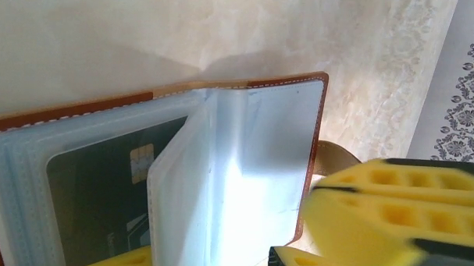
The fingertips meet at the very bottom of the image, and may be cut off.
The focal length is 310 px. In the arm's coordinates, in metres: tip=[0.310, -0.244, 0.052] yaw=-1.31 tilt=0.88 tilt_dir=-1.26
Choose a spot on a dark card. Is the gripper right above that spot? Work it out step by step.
Dark card: pixel (103, 200)
Where the gripper would land: (193, 242)
Gap right in the image ≈ -0.020 m
Gap up in the image ≈ 0.020 m
Image right, in the arm's axes = (cos(yaw), sin(yaw)) = (cos(-1.31), sin(-1.31)) = (0.258, -0.966)
Image up, in the arm's axes = (-sin(yaw), cos(yaw)) = (0.966, 0.258)
Move = gap right * image right + gap up * image up = -0.020 * (0.258, -0.966) + 0.020 * (0.966, 0.258) = (0.014, 0.024) m
New position = tip + move = (0.310, -0.244) + (0.014, 0.024) = (0.324, -0.220) m
Length of the move = sqrt(0.014^2 + 0.024^2) = 0.028 m
Lined up (within 0.02 m)? 0.028 >= 0.02, so no
